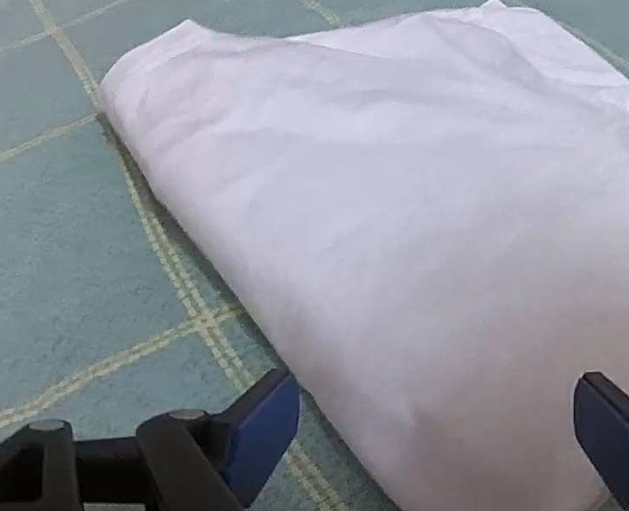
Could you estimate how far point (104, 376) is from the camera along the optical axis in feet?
0.70

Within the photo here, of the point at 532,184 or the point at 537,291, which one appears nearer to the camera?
the point at 537,291

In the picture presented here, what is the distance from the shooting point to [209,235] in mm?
240

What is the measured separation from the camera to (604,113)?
0.29 metres

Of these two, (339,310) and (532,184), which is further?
(532,184)

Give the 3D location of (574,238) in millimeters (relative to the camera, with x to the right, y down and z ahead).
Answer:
(98, -6, 229)

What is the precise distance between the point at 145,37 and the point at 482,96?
0.752ft

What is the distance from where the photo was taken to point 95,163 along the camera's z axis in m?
0.30

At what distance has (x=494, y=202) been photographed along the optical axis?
24.1 centimetres

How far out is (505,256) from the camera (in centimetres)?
22.0

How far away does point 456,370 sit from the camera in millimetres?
196

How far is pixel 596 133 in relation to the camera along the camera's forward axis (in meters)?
0.28

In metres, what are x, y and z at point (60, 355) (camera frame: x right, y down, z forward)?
(-0.094, 0.037, 0.221)

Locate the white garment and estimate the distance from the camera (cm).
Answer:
(443,202), 24.0 cm

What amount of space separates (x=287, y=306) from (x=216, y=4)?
297 mm

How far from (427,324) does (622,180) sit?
0.399ft

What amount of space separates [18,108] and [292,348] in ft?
0.79

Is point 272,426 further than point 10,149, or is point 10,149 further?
point 10,149
